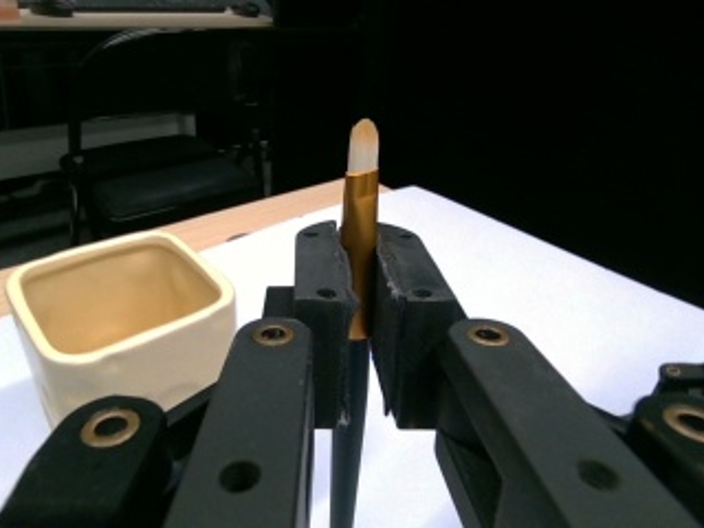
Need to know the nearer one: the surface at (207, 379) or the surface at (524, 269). surface at (207, 379)
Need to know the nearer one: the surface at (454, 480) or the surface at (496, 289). surface at (454, 480)
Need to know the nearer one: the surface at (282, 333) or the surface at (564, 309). surface at (282, 333)
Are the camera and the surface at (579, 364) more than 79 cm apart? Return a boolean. False
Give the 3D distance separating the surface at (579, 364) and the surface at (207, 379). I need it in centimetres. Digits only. 28.2
